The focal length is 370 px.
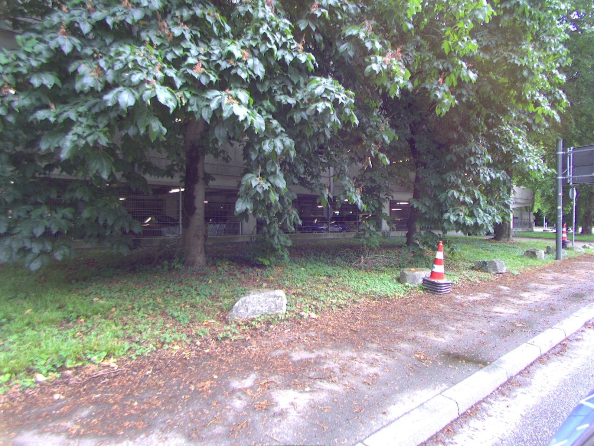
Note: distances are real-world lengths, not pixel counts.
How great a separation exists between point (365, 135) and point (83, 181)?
13.3ft

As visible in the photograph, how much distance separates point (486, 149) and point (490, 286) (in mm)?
3716

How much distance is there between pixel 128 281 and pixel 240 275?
1.87 m

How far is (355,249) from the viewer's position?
38.6 ft

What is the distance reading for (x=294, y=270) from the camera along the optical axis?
297 inches

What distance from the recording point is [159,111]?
138 inches

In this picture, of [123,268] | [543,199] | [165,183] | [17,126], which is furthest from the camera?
[543,199]

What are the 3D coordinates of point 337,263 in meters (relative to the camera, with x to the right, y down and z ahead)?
(1.01, 0.98, 9.25)

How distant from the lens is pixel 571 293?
7171 millimetres

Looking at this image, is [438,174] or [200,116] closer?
[200,116]

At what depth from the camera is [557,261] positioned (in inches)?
485

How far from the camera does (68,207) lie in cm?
520

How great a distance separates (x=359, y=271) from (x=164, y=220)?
6.35m

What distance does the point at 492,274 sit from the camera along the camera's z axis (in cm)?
889

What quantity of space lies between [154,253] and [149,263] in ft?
4.53

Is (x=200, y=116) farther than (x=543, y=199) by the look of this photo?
No

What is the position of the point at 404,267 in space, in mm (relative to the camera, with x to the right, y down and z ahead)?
(2657, 1051, 9180)

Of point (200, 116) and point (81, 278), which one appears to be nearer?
point (200, 116)

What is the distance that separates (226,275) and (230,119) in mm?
3939

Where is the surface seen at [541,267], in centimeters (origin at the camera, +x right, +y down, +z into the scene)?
(721, 125, 1090)

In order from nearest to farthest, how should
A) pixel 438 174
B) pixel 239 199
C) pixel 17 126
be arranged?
pixel 239 199 < pixel 17 126 < pixel 438 174

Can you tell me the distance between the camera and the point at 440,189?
874 centimetres

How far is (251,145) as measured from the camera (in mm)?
3676
